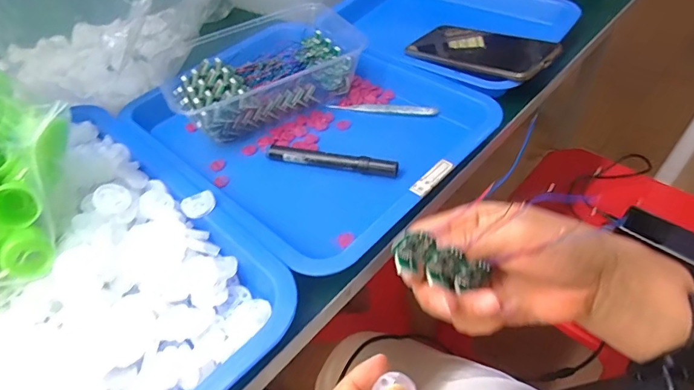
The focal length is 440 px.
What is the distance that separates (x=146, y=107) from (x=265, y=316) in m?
0.304

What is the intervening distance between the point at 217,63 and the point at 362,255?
0.278 meters

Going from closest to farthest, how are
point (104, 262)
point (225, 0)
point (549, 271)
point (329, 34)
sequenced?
point (549, 271), point (104, 262), point (329, 34), point (225, 0)

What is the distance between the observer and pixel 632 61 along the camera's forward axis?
154.2 cm

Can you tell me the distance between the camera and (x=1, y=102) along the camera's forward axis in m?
0.321

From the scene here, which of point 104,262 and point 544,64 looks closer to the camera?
point 104,262

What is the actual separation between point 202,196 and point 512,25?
471mm

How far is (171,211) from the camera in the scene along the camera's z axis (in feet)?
1.189

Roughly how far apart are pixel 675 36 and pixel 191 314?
1.687 metres

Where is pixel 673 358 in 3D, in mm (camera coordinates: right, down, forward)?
(201, 101, 273)

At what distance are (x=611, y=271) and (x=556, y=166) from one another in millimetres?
571

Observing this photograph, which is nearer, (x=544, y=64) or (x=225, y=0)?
(x=544, y=64)

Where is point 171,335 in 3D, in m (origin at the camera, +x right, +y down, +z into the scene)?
(-0.120, 0.096, 0.304)

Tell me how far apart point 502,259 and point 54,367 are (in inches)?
11.56

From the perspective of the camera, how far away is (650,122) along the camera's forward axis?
1720 mm

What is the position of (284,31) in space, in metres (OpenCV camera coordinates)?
(-0.078, -0.203, 0.552)

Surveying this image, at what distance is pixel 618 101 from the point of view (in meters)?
1.696

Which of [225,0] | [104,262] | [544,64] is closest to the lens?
[104,262]

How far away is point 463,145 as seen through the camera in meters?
0.447

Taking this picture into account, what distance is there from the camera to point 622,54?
5.006ft

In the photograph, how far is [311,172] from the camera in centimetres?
44.4

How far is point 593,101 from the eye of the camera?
171.6cm

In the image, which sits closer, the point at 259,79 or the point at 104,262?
the point at 104,262
